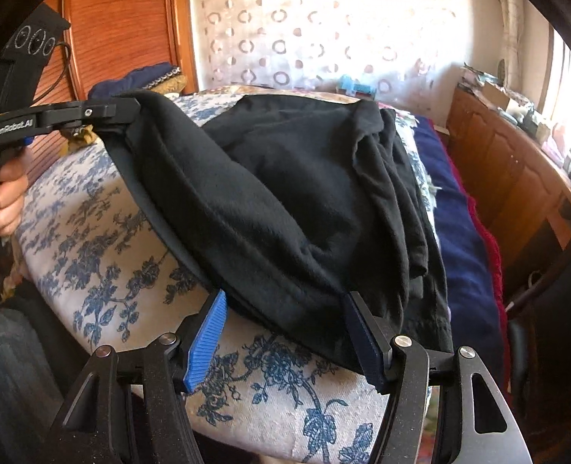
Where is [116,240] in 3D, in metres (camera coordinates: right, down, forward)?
(-0.149, 0.007, 0.168)

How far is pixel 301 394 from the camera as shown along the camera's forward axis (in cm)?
9.9

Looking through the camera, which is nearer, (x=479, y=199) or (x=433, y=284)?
(x=433, y=284)

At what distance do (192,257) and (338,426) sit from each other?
11.9 cm

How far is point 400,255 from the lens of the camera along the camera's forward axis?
11.9cm

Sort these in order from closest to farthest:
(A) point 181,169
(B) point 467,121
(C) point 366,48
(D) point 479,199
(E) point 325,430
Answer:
(E) point 325,430
(A) point 181,169
(D) point 479,199
(B) point 467,121
(C) point 366,48

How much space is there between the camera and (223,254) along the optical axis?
11.4 cm

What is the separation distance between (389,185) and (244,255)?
11.2 cm

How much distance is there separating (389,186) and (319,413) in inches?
5.90

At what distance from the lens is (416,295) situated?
0.121 m

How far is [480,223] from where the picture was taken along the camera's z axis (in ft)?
1.753

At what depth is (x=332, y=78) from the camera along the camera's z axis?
170.4 centimetres

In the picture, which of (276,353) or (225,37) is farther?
(225,37)

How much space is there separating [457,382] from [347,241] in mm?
98

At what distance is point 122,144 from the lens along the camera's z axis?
122 millimetres

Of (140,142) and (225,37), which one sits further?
(225,37)

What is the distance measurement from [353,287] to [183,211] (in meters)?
0.098

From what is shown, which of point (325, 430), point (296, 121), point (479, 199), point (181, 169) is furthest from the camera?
point (479, 199)

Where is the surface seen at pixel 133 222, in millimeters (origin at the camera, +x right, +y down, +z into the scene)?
(-138, -9, 182)

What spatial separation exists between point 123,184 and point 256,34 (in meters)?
2.138

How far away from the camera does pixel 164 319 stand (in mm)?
126

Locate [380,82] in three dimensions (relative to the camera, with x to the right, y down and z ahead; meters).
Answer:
(0.806, -1.270, 1.581)

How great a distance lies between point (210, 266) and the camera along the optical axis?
0.115 metres
